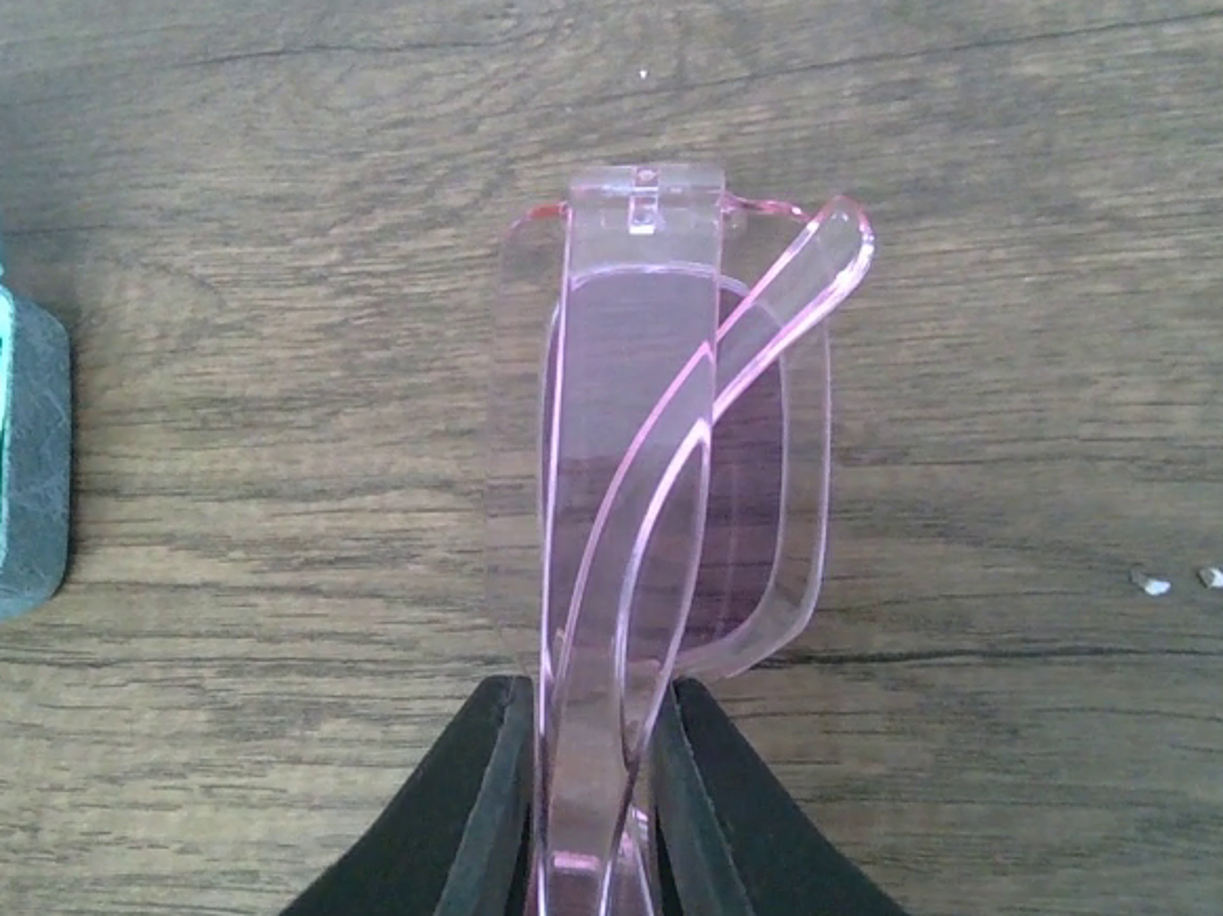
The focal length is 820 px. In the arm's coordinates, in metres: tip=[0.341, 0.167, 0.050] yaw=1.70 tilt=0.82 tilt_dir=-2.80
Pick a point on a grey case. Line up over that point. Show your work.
Grey case: at (28, 561)
Spot straight below the gripper: (591, 726)
Gap right in the picture ~ -0.110 m
Gap up in the picture ~ 0.027 m
Picture right, in the arm's axes = (cos(yaw), sin(yaw)) = (cos(1.70), sin(1.70)) = (-0.129, 0.992)
Picture up, in the arm's axes = (-sin(yaw), cos(yaw)) = (-0.992, -0.129)
Move = gap right * picture right + gap up * picture up = -0.110 * (-0.129, 0.992) + 0.027 * (-0.992, -0.129) = (-0.013, -0.113) m
Goal = tip + move = (0.341, 0.167) + (-0.013, -0.113) = (0.328, 0.054) m
Distance to move = sqrt((-0.013)**2 + (-0.113)**2) = 0.114 m
Lined up already (within 0.02 m)? 0.114 >= 0.02, so no
